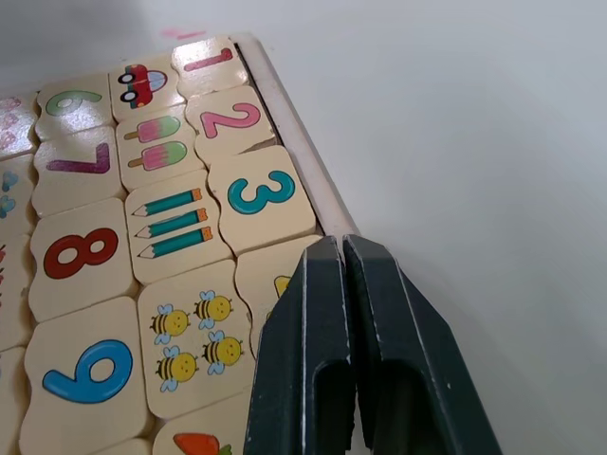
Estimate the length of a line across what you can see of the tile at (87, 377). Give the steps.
Physical size ~ 2.7 cm
Endpoints: (32, 385), (141, 370)
Size in the image = sqrt((141 - 32)**2 + (385 - 370)**2) = 110 px
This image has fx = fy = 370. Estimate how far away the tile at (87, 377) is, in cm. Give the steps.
Distance from the camera = focal length * physical size / size in the image = 370 * 2.7 / 110 = 9.1 cm
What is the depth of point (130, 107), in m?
0.144
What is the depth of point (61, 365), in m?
0.091
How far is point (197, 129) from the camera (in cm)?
13.5
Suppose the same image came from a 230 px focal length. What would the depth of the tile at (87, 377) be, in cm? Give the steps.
Distance from the camera = focal length * physical size / size in the image = 230 * 2.7 / 110 = 5.6 cm
